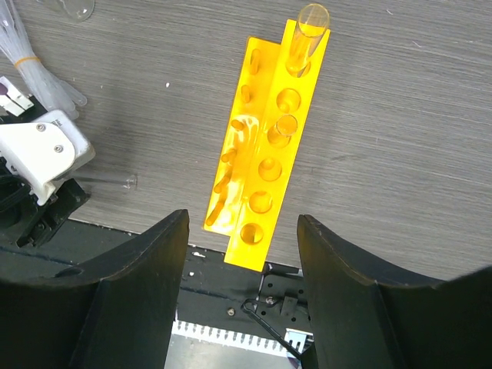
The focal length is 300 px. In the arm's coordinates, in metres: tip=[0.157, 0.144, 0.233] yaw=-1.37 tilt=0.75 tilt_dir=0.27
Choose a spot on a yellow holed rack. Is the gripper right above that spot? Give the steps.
Yellow holed rack: at (258, 154)
Spot straight below the gripper: (253, 185)
Gap right in the picture ≈ 0.005 m
Gap up in the picture ≈ 0.029 m
Picture right, in the arm's axes = (cos(yaw), sin(yaw)) = (cos(-1.37), sin(-1.37)) = (0.199, -0.980)
Picture up, in the arm's axes = (-sin(yaw), cos(yaw)) = (0.980, 0.199)
Move = gap right · picture right + gap up · picture up = 0.005 · (0.199, -0.980) + 0.029 · (0.980, 0.199) = (0.029, 0.001) m
Target = tip + move = (0.157, 0.144) + (0.029, 0.001) = (0.186, 0.145) m
Distance to move = √(0.029² + 0.001²) = 0.029 m
Lined up (within 0.02 m)? 0.029 ≥ 0.02, so no
